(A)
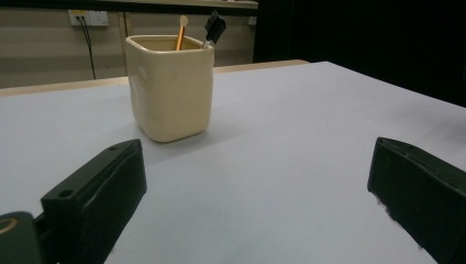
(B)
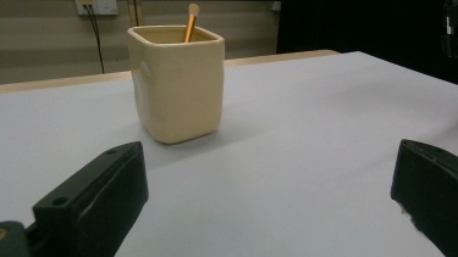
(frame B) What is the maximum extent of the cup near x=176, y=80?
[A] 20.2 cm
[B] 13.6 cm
B
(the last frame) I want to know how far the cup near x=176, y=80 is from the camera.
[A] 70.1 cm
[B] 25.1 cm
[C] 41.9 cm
B
